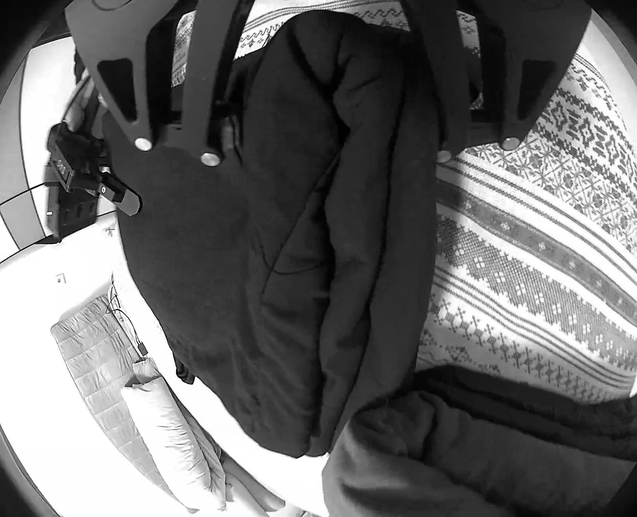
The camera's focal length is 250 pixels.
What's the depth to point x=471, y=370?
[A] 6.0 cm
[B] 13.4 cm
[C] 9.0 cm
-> B
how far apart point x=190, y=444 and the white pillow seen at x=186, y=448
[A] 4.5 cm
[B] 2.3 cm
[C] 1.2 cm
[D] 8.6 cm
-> A
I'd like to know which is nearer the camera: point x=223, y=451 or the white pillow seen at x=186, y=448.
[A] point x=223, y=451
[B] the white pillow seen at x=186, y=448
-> B
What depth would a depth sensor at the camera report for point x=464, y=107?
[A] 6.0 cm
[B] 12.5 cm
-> A
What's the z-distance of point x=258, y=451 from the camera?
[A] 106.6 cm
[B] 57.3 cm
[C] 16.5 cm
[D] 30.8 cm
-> B
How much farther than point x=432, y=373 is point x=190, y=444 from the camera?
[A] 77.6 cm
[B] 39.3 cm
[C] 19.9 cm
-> A
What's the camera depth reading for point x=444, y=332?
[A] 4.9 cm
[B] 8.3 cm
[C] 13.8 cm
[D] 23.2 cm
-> C
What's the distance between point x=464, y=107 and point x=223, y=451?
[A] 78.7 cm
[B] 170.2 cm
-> B
